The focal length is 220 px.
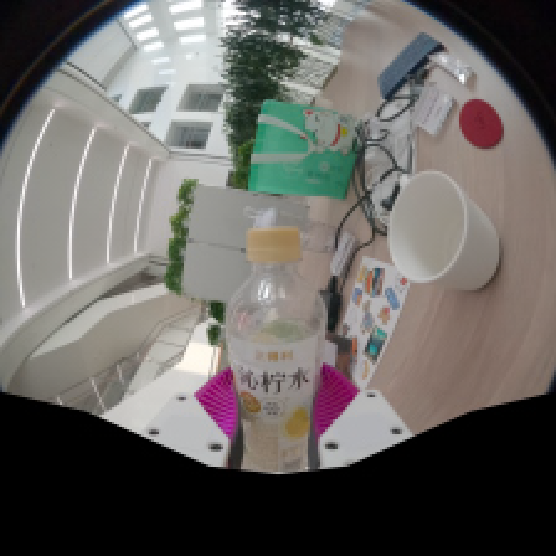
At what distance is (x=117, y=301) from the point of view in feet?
17.61

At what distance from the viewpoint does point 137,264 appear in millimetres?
7517

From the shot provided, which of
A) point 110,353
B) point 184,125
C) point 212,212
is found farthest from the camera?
point 184,125

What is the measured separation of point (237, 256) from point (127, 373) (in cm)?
607.1

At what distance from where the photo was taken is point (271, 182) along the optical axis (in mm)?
492

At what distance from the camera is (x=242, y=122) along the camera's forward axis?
3.38m

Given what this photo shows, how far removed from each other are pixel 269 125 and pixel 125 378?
7.76 m

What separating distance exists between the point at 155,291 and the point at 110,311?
206.1cm

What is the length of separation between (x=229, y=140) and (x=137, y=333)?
6288mm

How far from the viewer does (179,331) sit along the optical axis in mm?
6528

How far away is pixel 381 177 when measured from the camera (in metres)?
0.35

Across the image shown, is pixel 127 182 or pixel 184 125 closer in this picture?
pixel 127 182

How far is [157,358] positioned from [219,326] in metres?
3.83

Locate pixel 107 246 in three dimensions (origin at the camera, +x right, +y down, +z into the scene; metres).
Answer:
(-6.241, -1.102, 6.047)

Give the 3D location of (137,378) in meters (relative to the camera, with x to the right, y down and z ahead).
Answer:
(-3.963, 2.863, 4.641)

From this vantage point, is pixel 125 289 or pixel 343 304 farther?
pixel 125 289

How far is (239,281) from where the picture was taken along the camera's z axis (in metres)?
3.03

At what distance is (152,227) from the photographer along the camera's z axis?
8210mm

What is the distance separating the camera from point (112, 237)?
6.23 m

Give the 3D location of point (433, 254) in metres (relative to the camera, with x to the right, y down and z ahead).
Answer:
(0.157, -0.023, 0.178)

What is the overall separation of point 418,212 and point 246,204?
2757 mm

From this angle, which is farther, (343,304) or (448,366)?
(343,304)

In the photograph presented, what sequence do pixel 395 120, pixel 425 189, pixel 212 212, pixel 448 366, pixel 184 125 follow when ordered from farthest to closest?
pixel 184 125 → pixel 212 212 → pixel 395 120 → pixel 448 366 → pixel 425 189
